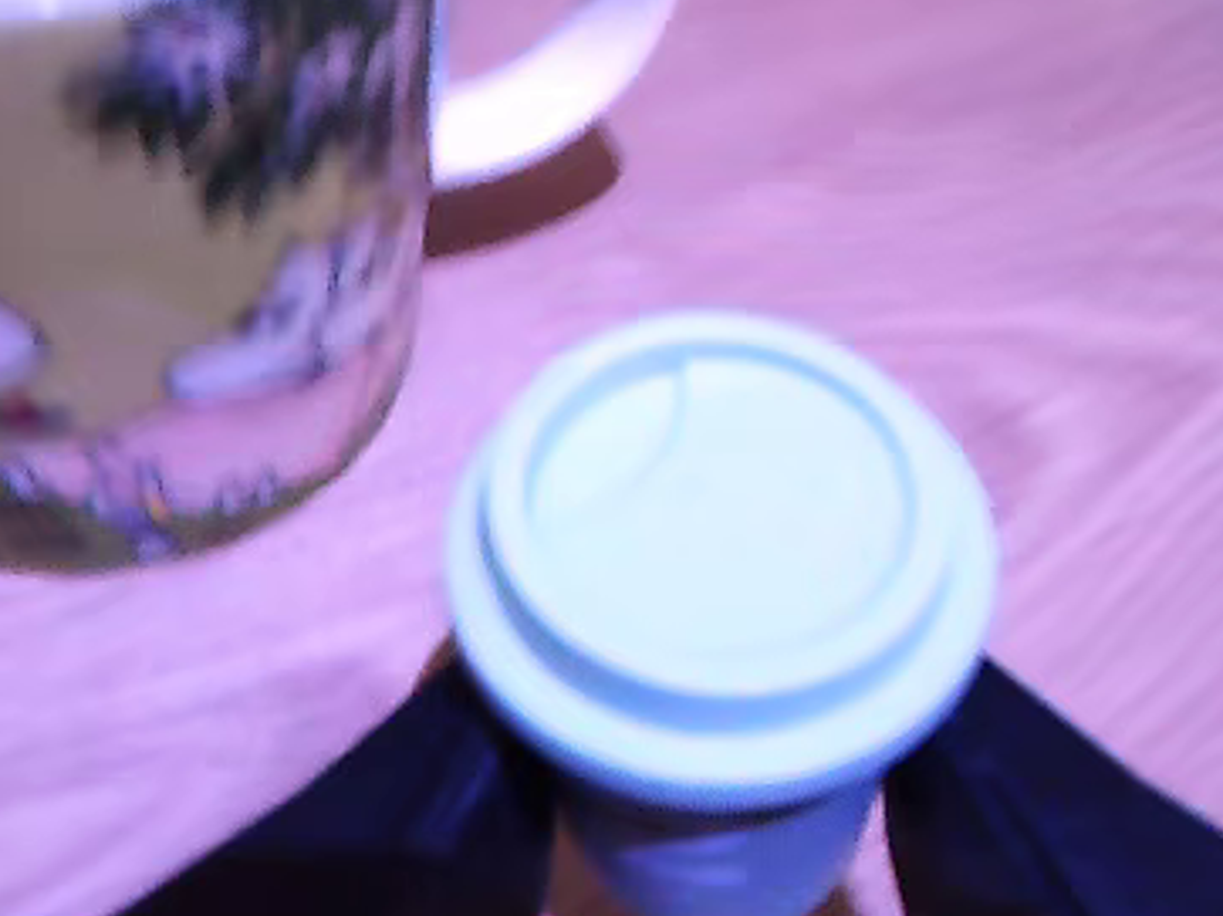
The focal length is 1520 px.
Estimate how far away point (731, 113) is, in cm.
23.5
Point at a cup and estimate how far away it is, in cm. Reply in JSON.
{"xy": [724, 545], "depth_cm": 9.9}
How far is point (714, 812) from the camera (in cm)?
9.8
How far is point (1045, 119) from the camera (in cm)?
24.2
